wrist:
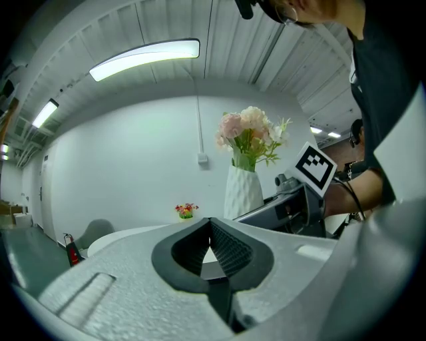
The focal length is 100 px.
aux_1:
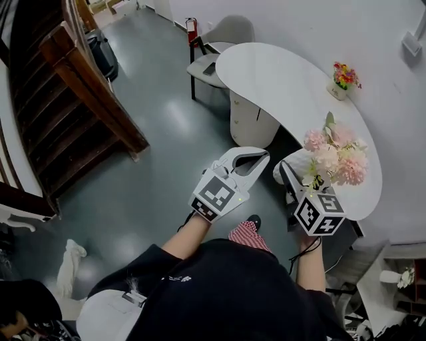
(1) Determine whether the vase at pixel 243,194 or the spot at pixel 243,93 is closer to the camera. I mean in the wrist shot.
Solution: The vase at pixel 243,194.
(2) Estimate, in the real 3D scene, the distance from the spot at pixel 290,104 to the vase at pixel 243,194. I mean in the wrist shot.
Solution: Roughly 2193 millimetres.
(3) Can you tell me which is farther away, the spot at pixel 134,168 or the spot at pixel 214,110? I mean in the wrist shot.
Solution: The spot at pixel 214,110 is more distant.
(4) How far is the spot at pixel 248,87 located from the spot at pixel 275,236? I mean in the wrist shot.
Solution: It comes to 1912 millimetres.
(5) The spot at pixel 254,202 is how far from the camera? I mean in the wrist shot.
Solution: Somewhere near 164 millimetres.
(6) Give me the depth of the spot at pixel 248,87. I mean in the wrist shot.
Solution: Close to 1283 millimetres.
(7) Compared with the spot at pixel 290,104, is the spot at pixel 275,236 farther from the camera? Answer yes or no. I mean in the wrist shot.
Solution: no
